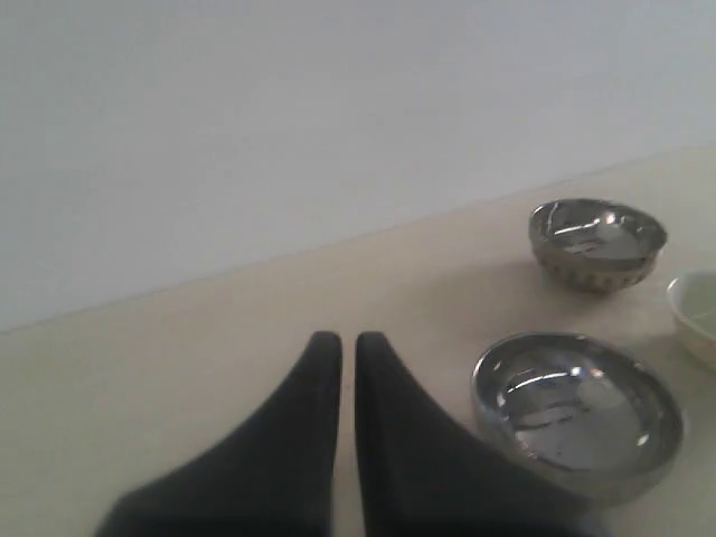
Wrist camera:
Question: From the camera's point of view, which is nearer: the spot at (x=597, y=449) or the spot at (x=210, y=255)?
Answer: The spot at (x=597, y=449) is nearer the lens.

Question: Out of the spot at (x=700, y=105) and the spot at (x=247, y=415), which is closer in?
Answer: Going with the spot at (x=247, y=415).

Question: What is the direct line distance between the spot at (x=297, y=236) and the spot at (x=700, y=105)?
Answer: Straight line: 70.2 centimeters.

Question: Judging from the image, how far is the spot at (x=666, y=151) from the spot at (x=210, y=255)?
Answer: Around 75.0 centimeters, point to point.

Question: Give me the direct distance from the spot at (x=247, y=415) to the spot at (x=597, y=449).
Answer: Best guess: 28.1 centimeters.

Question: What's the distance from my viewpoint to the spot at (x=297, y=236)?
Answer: It's 70.6 centimeters away.

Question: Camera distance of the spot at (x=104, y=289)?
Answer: Roughly 63.2 centimeters.

